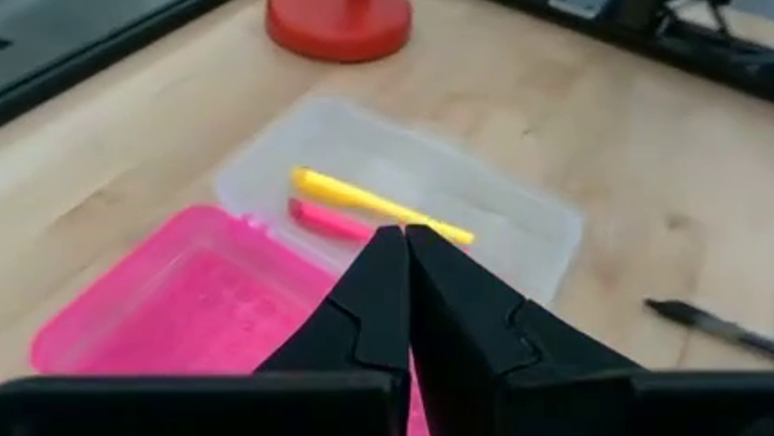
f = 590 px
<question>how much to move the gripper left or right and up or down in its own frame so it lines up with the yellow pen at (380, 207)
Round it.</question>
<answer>Right by 1 cm, then down by 13 cm.</answer>
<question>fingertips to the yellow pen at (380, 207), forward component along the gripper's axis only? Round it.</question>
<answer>27 cm.</answer>
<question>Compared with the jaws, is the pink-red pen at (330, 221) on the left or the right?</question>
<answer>Left.</answer>
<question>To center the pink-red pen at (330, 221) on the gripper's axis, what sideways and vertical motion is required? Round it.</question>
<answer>Left by 2 cm, then down by 13 cm.</answer>
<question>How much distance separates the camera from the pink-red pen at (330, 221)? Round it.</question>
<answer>40 cm.</answer>
